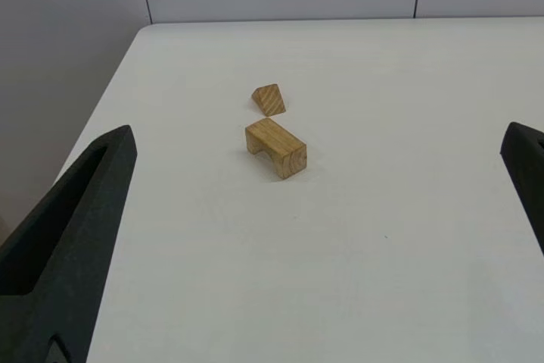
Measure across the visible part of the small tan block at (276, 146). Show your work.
Actual span ≈ 6.7 cm
Edges: (250, 125), (302, 168)
Span in the image = sqrt((302 - 250)^2 + (168 - 125)^2) = 67 px
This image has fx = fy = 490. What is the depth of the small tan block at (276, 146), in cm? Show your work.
Distance = focal length * actual span / span in the image = 490 * 6.7 / 67 = 49.0 cm
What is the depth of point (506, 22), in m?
0.712
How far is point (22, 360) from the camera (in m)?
0.065
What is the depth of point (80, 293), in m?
0.084
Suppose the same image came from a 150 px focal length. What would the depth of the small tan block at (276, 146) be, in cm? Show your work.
Distance = focal length * actual span / span in the image = 150 * 6.7 / 67 = 15.0 cm
